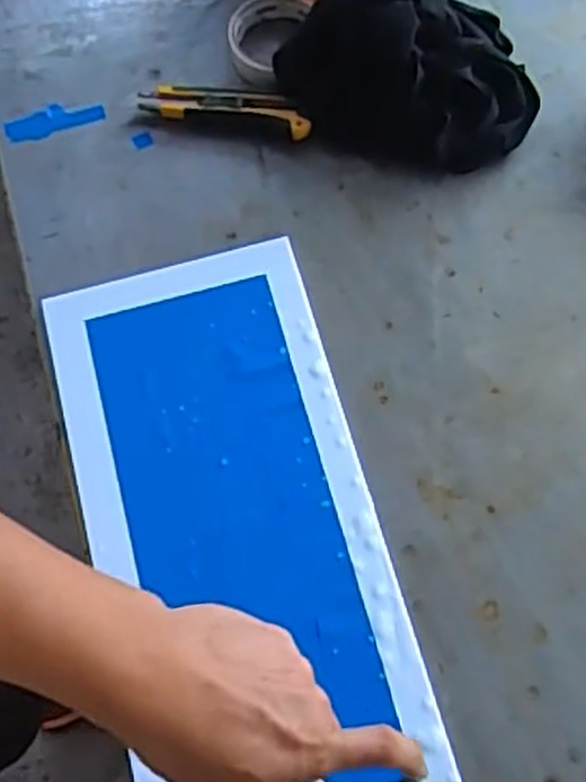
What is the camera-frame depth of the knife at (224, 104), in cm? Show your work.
Opposite edges: (138, 93), (311, 124)
Actual size across the line of sight ≈ 15.2 cm
Size in the image = √((311 − 138)² + (124 − 93)²) = 176 px
Focal length ≈ 830 px
Depth = focal length × actual size ÷ size in the image = 830 × 15.2 ÷ 176 = 71.7 cm
